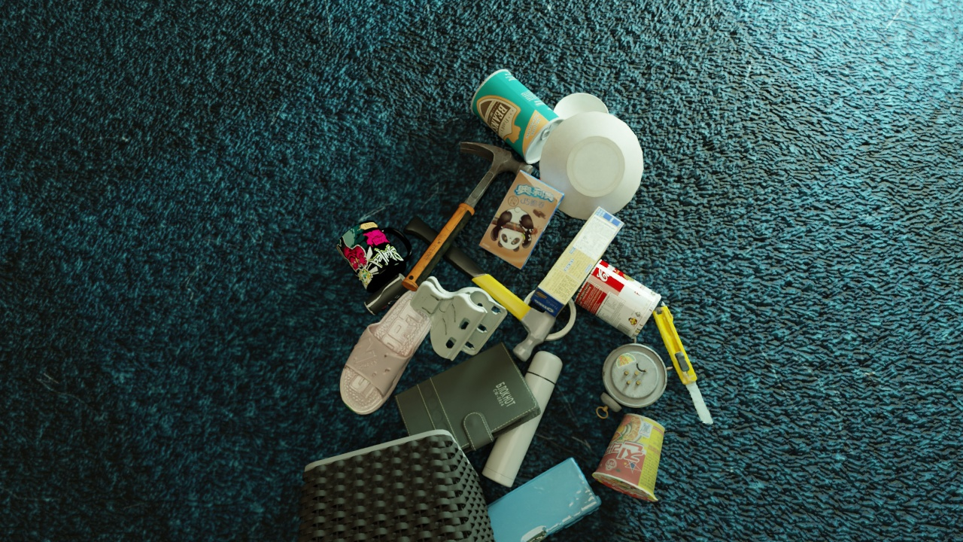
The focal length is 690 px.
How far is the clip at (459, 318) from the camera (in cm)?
113.2
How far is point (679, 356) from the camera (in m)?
1.150
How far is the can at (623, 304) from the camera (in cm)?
115.6
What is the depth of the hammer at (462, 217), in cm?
121.3
